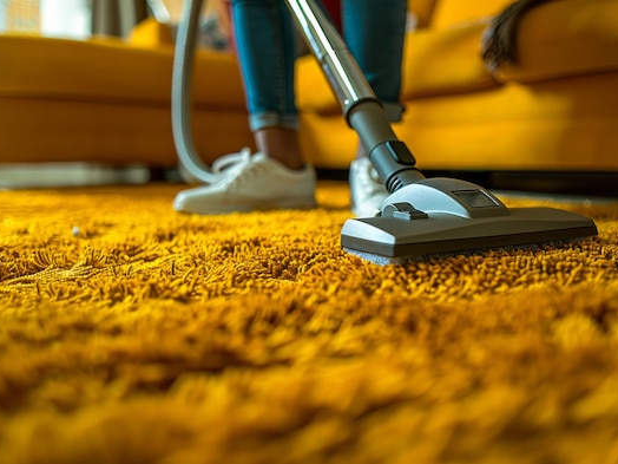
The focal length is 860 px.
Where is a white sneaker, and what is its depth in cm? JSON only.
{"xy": [250, 187], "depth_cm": 135.3}
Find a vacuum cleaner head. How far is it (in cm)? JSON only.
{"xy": [454, 223], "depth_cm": 90.5}
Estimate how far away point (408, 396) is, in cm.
68.1
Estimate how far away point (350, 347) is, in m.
0.73
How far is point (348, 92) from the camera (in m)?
1.06
